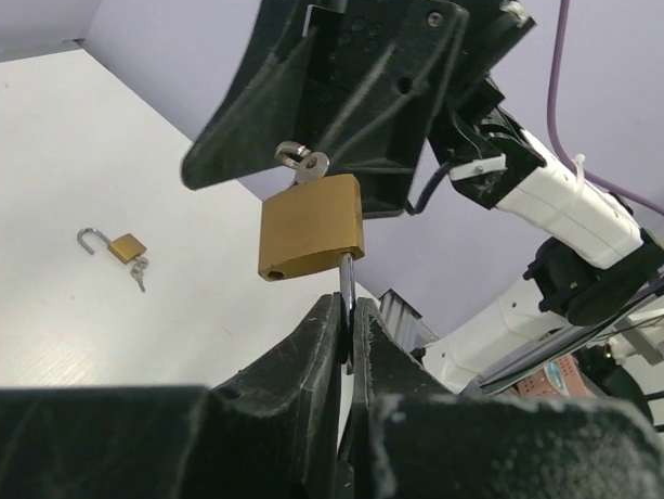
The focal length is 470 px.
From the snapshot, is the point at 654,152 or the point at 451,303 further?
the point at 451,303

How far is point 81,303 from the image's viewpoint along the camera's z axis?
54.5cm

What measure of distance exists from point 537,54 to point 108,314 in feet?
2.404

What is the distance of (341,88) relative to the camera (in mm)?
235

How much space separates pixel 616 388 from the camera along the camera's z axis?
152.6cm

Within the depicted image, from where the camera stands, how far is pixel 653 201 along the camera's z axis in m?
0.814

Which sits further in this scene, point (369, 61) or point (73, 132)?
point (73, 132)

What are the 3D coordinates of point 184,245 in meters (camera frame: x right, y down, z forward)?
(-0.213, -0.005, 0.700)

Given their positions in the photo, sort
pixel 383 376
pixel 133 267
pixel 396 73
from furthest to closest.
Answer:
pixel 133 267
pixel 396 73
pixel 383 376

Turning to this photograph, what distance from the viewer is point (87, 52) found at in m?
0.831

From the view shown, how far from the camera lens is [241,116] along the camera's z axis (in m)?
0.211

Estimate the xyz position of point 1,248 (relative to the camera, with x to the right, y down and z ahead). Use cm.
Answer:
(-35.3, -0.1, 52.7)

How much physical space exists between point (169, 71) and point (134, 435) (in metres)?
0.936

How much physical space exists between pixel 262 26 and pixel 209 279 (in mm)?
508

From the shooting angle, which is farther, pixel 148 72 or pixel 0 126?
pixel 148 72

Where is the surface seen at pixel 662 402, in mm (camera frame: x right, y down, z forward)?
(1328, 617, 1776)

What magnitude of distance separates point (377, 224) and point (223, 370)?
1.383 ft

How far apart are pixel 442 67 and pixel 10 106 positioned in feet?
2.171

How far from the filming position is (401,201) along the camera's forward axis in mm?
236

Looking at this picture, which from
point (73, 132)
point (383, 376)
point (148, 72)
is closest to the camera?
point (383, 376)

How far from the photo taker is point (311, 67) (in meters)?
0.242

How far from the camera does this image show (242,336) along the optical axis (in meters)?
0.662

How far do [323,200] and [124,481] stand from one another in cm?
13.4
